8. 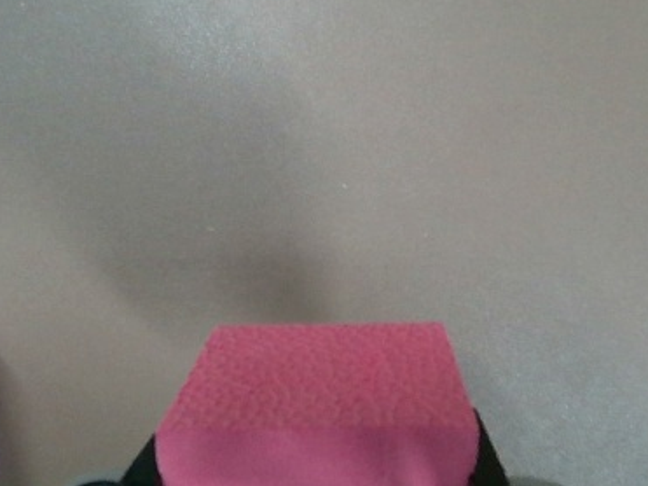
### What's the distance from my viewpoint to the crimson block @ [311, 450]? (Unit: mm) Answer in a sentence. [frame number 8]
The camera sees the crimson block @ [311, 450] at a depth of 124 mm.

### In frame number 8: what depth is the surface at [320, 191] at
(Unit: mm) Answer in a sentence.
Looking through the camera, the surface at [320, 191] is about 259 mm away.

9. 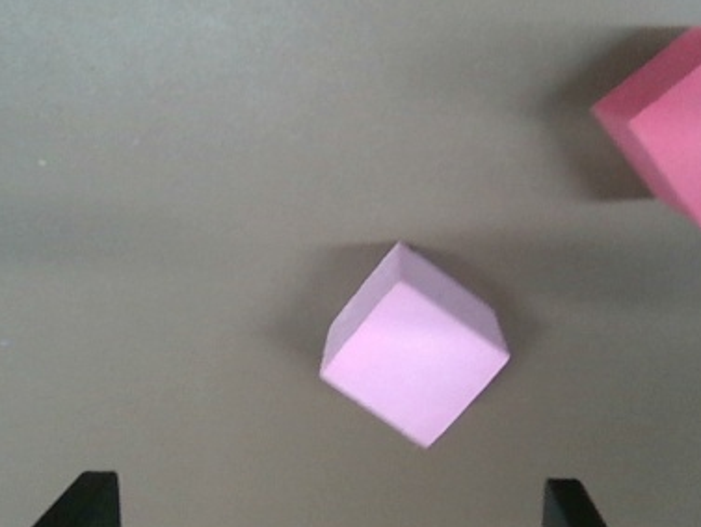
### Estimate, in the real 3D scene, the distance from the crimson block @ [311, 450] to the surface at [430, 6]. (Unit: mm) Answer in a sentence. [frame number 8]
The distance separating the crimson block @ [311, 450] and the surface at [430, 6] is roughly 182 mm.

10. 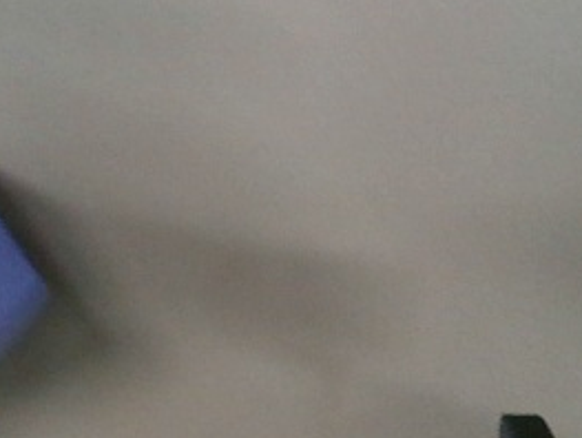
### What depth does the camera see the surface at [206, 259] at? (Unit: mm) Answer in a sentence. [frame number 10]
The surface at [206, 259] sits 261 mm from the camera.

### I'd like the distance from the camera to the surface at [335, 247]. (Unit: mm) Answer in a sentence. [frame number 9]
From where the picture was taken, the surface at [335, 247] is about 378 mm away.

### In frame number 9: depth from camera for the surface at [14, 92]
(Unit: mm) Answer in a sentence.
The distance between the lens and the surface at [14, 92] is 366 mm.

